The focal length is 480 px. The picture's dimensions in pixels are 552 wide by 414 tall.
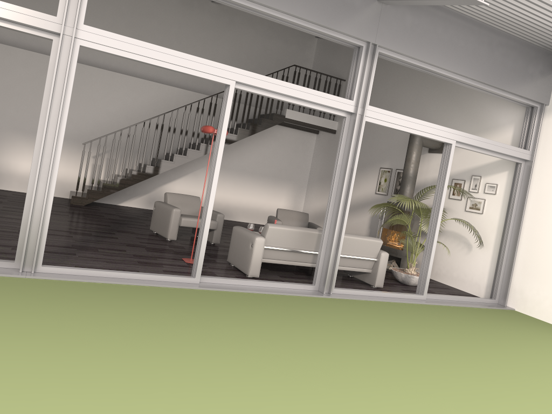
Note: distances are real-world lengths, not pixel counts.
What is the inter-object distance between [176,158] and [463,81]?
6401mm

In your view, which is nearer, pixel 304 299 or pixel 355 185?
pixel 304 299

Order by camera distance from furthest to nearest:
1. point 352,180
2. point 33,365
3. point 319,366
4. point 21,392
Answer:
point 352,180
point 319,366
point 33,365
point 21,392

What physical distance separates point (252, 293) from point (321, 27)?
3077mm

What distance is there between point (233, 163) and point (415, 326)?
313 inches

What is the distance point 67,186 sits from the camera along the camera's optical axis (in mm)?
10679

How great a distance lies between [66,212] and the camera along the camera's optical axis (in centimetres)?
862

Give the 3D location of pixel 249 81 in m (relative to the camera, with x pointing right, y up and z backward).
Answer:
(-0.29, 1.15, -5.13)

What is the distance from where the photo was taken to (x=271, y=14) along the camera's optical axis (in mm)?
5180

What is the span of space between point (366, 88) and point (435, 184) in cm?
382

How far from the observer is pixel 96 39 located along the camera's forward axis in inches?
175

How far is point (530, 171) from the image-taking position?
7073 mm

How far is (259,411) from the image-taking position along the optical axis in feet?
8.66

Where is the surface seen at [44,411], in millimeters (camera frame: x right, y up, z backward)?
(-1095, -1053, -2260)

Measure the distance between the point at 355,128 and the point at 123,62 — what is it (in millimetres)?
8150

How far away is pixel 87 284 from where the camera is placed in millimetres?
4426

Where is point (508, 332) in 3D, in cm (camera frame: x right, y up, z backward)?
(270, -168, -555)

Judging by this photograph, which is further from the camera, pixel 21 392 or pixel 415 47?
pixel 415 47

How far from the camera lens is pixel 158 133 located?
11.4 m

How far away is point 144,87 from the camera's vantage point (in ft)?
36.7

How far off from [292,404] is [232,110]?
8.94 meters

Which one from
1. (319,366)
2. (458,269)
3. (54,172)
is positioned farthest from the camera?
(458,269)

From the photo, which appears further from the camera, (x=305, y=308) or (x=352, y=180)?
(x=352, y=180)
